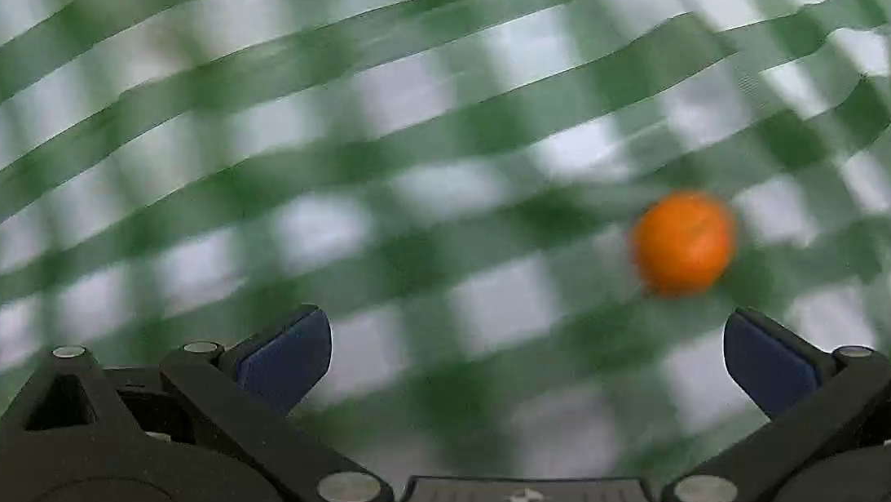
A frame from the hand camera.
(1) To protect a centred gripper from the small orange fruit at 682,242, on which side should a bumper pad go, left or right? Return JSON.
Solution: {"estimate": "right"}
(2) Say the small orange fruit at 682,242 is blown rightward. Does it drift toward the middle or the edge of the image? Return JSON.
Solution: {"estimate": "the edge"}
